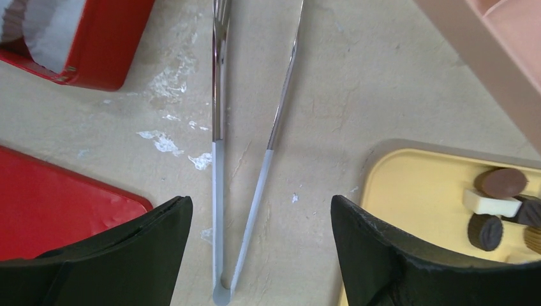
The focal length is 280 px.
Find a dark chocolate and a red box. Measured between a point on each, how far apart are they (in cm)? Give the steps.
Dark chocolate: at (526, 217), depth ≈ 23.5 cm
Red box: at (113, 18), depth ≈ 18.5 cm
Difference in the image plane ≈ 36.0 cm
Depth difference = 23.5 - 18.5 = 5.0 cm
Distance = sqrt(difference in the image plane^2 + depth difference^2) = sqrt(36.0^2 + 5.0^2) = 36.3 cm
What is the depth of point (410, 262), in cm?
6.5
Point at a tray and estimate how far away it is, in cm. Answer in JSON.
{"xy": [418, 180], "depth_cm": 24.4}
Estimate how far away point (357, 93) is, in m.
0.23
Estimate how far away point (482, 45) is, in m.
0.20
